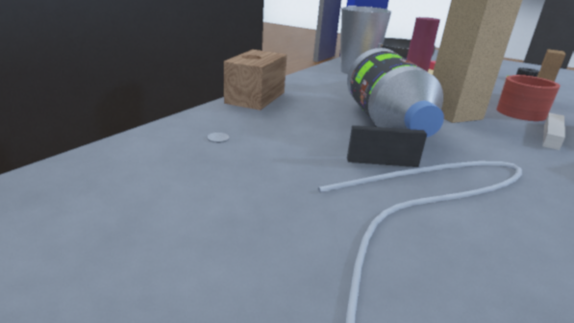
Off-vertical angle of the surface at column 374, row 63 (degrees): 52 deg
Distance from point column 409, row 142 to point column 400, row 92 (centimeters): 5.5 cm
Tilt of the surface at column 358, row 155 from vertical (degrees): 0 deg
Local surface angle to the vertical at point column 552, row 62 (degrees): 0 deg
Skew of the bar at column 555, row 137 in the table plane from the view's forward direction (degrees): 29 deg
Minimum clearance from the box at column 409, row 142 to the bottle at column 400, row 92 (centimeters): 1.1 cm
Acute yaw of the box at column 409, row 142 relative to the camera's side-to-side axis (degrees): 1 deg
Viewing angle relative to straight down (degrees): 63 deg
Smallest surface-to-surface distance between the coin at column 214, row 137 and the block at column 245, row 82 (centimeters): 8.3 cm
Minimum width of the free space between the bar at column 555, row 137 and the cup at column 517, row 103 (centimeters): 0.8 cm
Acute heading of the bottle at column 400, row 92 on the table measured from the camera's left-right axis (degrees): 83 deg
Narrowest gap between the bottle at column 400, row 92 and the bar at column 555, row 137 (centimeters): 11.1 cm
